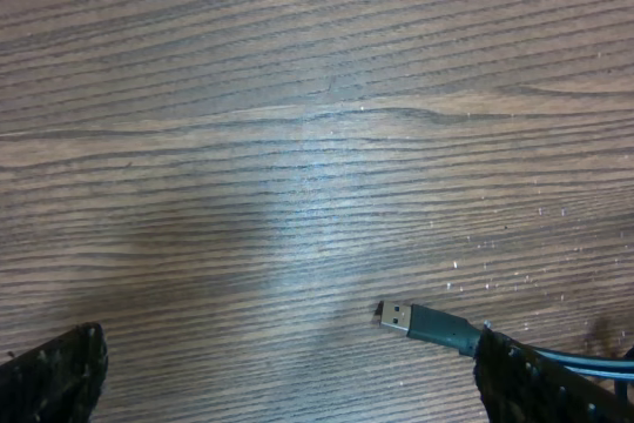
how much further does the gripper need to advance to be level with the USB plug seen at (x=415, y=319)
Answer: 6.1 centimeters.
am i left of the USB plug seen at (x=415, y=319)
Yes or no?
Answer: Yes.
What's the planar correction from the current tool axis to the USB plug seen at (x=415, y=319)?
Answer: 5.3 centimeters to the right / 4.5 centimeters down.
